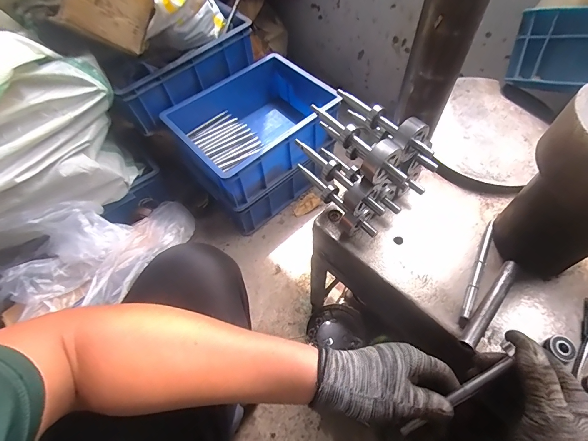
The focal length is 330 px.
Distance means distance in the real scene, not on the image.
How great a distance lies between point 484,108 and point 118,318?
64.9cm

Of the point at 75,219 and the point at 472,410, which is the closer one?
the point at 472,410

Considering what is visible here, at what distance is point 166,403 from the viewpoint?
326 mm

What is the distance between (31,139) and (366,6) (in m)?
0.966

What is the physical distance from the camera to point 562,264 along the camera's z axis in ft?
1.370

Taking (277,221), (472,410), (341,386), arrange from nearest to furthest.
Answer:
1. (341,386)
2. (472,410)
3. (277,221)

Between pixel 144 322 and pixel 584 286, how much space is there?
55.2cm

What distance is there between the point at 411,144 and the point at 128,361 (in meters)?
0.379

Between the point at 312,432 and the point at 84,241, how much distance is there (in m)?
0.671

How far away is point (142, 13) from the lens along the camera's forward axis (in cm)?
73.7

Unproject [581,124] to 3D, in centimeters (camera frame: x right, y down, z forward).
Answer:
(26.9, -8.9, 28.8)

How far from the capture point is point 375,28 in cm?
105.7

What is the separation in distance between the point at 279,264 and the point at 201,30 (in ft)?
2.108

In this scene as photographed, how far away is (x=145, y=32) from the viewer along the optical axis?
72.4cm

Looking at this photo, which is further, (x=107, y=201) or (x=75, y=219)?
(x=107, y=201)

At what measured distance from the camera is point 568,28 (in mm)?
503

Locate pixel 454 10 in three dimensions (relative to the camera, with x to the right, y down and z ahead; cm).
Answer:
(16.2, -20.9, 31.8)

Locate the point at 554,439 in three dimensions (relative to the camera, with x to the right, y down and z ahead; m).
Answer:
(0.198, 0.167, 0.235)

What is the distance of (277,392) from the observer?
0.320 metres

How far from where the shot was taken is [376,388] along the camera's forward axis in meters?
0.300

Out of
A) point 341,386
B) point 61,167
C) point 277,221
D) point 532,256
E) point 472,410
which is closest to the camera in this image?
point 341,386

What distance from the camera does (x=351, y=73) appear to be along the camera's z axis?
1241 mm

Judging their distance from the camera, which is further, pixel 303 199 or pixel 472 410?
pixel 303 199
